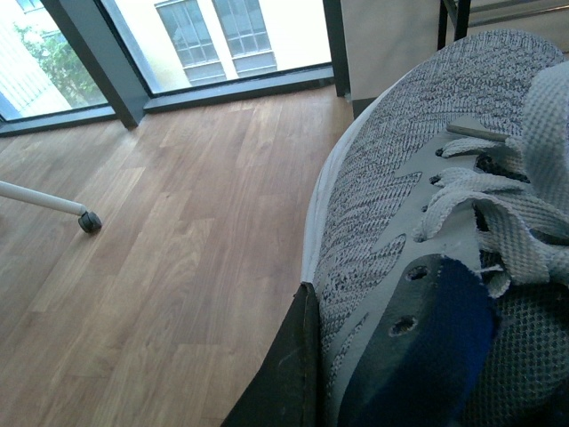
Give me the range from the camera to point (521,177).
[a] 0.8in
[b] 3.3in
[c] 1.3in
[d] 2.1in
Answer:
b
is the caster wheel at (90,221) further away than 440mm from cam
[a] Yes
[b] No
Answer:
a
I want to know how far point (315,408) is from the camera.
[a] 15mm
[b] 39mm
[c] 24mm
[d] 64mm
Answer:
d
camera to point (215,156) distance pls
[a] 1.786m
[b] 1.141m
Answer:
b
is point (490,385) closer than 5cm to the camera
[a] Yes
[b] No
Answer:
b
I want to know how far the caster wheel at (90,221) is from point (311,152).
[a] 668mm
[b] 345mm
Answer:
a
